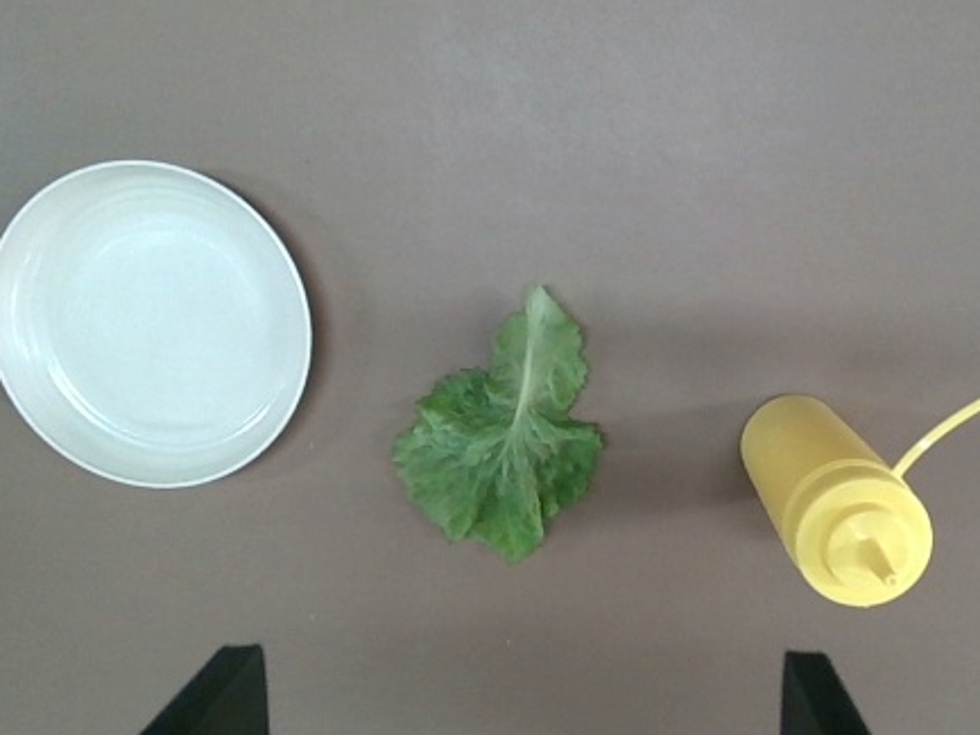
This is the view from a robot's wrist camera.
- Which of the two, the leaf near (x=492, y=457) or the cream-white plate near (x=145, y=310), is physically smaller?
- the leaf
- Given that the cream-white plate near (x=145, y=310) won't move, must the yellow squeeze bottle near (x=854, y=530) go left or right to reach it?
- left
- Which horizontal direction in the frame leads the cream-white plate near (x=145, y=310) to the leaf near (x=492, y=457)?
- right
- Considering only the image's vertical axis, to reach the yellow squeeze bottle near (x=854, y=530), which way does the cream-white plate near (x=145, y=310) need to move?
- down
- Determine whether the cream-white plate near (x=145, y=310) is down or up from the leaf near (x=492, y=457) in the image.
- up
